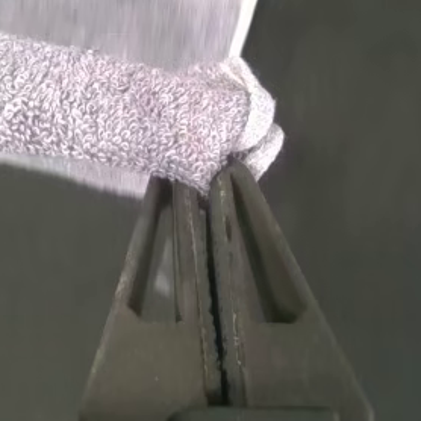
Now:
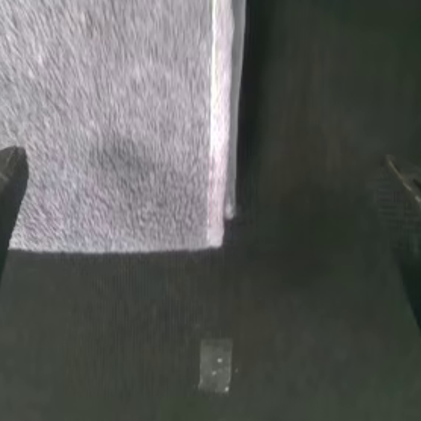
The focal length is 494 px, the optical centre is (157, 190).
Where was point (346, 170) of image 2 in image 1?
[301, 121]
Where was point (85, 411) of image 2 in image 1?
[50, 294]
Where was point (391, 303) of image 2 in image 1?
[313, 238]
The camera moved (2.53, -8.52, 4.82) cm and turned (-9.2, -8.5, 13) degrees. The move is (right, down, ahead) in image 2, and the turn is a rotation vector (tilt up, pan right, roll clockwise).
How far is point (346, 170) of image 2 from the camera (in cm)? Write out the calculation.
Same point in image 1: (301, 121)
Lens distortion: small
Without the rotation = (301, 121) rotated by (9.2, 8.5, -13) degrees = (361, -11)
Disparity in y = -11 - 170 = -181 px
Pixels from centre = -11 - 190 = -201 px
Depth = (focal length × move down - pixels from centre × move ahead) / disparity = (494 × (-8.52) - (-201) × 4.82) / (-181) = (-4208.88 - (-968.82)) / (-181) = -3240.06 / (-181) = 17.9 cm
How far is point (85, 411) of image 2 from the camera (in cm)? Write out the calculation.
Same point in image 1: (50, 294)
Lens distortion: small
Without the rotation = (50, 294) rotated by (9.2, 8.5, -13) degrees = (142, 225)
Disparity in y = 225 - 411 = -186 px
Pixels from centre = 225 - 190 = 35 px
Depth = (focal length × move down - pixels from centre × move ahead) / disparity = (494 × (-8.52) - 35 × 4.82) / (-186) = (-4208.88 - 168.7) / (-186) = -4377.58 / (-186) = 23.5 cm
